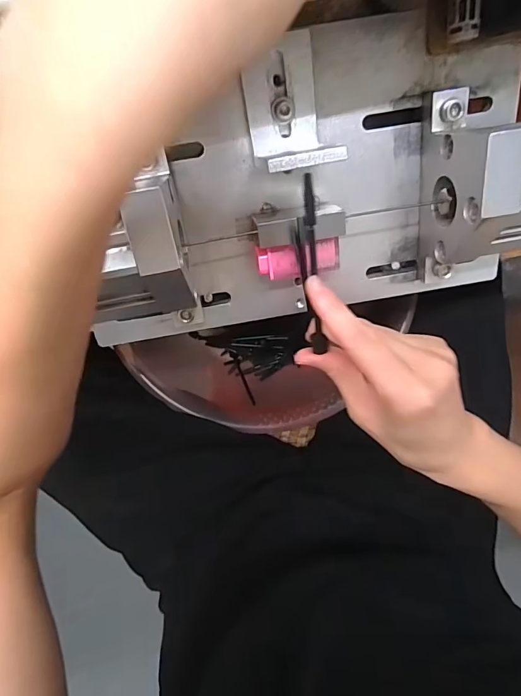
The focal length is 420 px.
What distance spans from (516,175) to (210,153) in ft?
0.514

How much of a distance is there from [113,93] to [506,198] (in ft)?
0.614

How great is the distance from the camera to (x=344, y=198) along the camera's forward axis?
0.848ft

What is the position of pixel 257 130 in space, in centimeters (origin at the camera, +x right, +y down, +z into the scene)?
(-0.2, -11.9, 23.1)

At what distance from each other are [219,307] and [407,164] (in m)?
0.144

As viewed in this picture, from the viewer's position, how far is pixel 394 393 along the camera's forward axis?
215 millimetres

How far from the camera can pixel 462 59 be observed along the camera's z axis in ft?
0.757

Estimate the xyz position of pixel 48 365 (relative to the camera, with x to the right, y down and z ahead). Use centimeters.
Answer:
(-7.9, 0.6, 15.7)

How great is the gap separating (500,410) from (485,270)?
10.05 inches

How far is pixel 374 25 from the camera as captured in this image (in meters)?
0.220

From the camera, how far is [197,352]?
2.674 ft

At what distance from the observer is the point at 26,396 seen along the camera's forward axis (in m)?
0.164

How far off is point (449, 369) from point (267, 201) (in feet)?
0.466

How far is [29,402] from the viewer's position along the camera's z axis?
168 millimetres

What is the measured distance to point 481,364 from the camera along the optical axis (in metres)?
0.476

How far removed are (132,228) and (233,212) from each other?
8.3 cm

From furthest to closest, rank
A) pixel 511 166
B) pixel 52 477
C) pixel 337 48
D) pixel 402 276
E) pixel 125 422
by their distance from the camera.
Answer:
pixel 125 422 → pixel 52 477 → pixel 402 276 → pixel 337 48 → pixel 511 166

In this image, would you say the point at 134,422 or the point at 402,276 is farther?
the point at 134,422

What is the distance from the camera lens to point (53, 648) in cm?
19.8

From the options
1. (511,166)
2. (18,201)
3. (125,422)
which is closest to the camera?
(18,201)

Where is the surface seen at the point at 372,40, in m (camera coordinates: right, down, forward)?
(0.059, -0.162, 0.223)

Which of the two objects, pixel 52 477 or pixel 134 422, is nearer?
pixel 52 477
